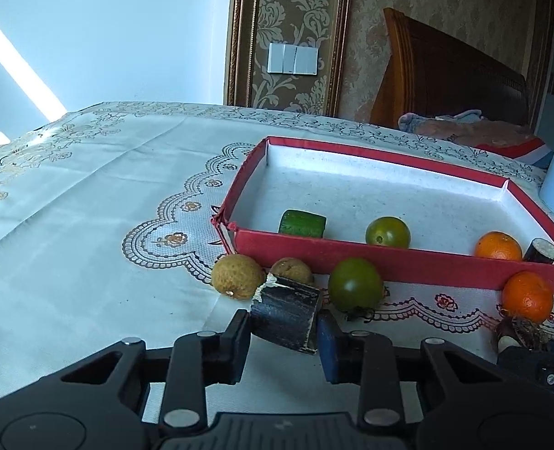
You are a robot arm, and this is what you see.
(1) Depth estimate for the spot at pixel (99, 364), please. Answer in a sentence.
Solution: Along the camera's viewing axis, the spot at pixel (99, 364) is 8.0 cm out.
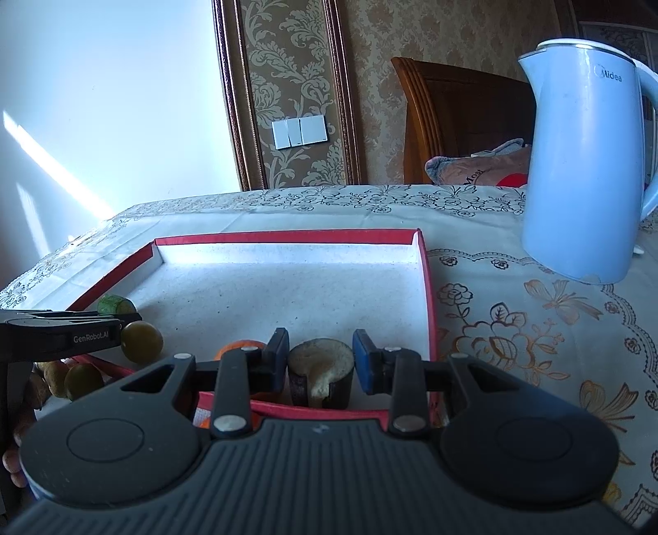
(2) Depth estimate for the spot at pixel (326, 311), please. Answer in a sentence.
Solution: Along the camera's viewing axis, the spot at pixel (326, 311) is 23.9 cm out.
